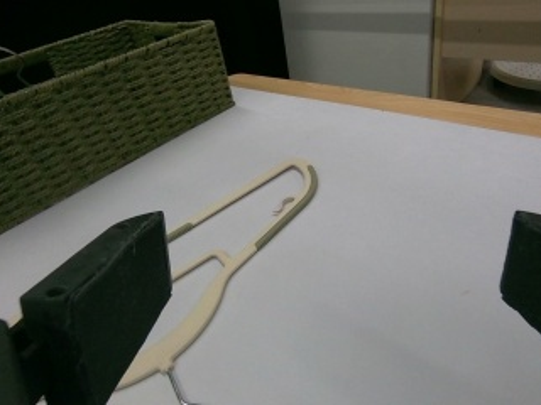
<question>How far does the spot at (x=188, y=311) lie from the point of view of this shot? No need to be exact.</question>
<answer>27cm.</answer>
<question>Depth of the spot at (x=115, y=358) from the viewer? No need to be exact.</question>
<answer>7cm.</answer>
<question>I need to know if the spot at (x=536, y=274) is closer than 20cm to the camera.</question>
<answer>Yes.</answer>
